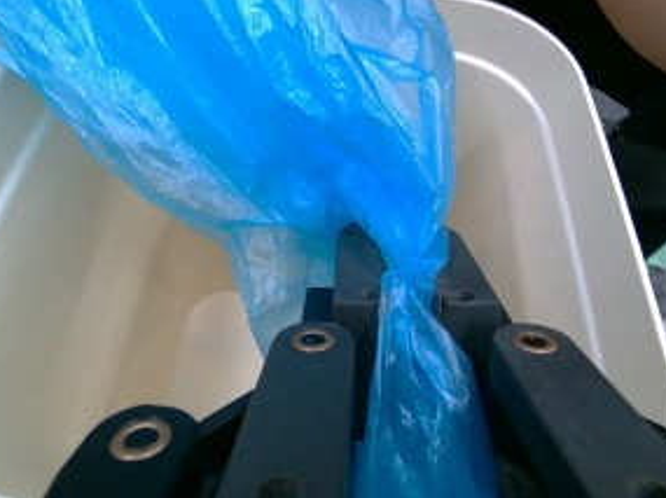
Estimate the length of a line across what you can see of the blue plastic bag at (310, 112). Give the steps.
Real span ≈ 7.6 cm
Opposite edges: (189, 224), (432, 1)
Span in pixels = sqrt((432 - 189)^2 + (224 - 1)^2) = 330 px
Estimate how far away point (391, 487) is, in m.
0.075
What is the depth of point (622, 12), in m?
0.361
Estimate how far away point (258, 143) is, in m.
0.107
